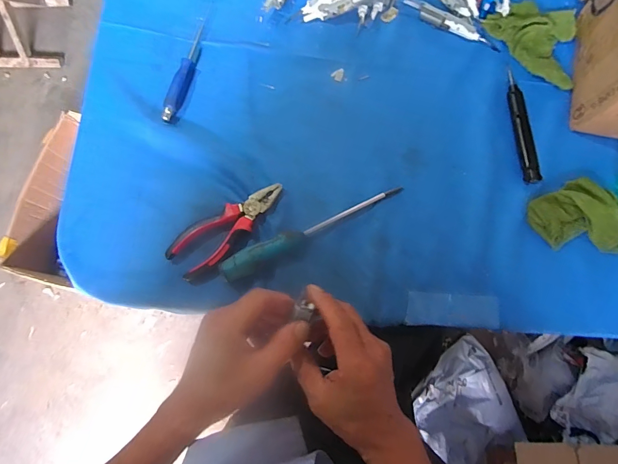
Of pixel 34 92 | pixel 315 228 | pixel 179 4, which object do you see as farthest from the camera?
pixel 34 92

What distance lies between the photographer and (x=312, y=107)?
50.9cm

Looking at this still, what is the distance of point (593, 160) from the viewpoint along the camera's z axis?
49.1 cm

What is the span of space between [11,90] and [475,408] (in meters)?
1.688

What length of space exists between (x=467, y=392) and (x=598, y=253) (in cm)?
68.9

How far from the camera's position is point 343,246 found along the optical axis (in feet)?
1.505

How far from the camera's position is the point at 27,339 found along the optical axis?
1.040 meters

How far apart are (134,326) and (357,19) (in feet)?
3.201

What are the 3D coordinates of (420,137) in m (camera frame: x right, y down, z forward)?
(0.150, -0.127, 0.495)

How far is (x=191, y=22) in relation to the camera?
0.524 metres

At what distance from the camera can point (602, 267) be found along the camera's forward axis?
18.57 inches

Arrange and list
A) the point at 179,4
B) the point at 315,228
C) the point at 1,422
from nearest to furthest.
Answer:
1. the point at 315,228
2. the point at 179,4
3. the point at 1,422

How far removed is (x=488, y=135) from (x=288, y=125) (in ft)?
0.875

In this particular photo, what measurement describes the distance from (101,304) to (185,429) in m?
0.895

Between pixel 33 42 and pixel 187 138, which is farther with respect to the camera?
pixel 33 42

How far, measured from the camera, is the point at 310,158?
0.491 metres

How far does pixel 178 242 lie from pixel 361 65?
34.6cm

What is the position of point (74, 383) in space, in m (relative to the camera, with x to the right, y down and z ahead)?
(-0.644, 0.416, 1.013)

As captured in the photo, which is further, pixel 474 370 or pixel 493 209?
pixel 474 370

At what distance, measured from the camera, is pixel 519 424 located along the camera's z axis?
3.138ft

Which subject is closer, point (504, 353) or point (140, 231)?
point (140, 231)

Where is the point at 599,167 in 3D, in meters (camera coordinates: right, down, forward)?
(0.385, -0.085, 0.487)

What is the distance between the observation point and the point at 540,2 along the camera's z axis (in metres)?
0.544
